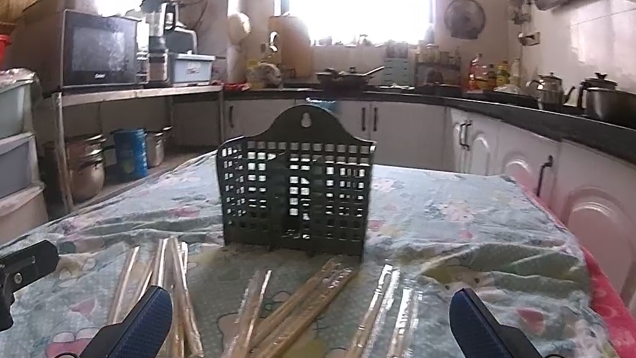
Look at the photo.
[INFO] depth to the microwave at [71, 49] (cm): 80.6
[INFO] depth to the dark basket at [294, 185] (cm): 37.7
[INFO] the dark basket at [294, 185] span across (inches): 6.9
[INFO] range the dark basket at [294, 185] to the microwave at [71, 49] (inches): 37.9
